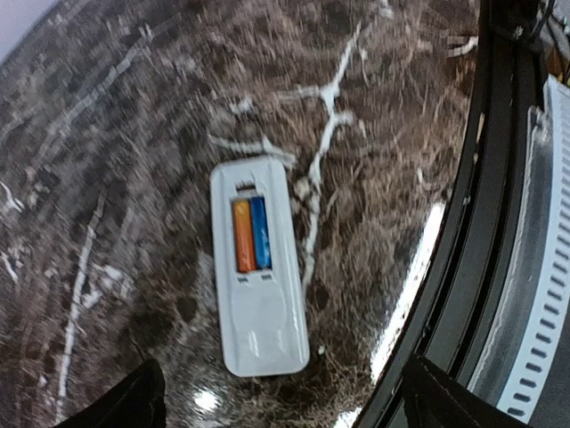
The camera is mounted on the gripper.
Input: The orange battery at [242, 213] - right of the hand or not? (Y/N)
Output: N
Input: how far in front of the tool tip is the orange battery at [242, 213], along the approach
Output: Roughly 4.1 in.
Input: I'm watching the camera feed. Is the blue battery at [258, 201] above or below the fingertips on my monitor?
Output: The blue battery at [258, 201] appears above the fingertips in the image.
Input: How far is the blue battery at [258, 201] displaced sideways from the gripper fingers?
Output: Maybe 0.6 in to the left.
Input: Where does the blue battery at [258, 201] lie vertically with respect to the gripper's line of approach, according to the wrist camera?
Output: Move 0.8 in up.
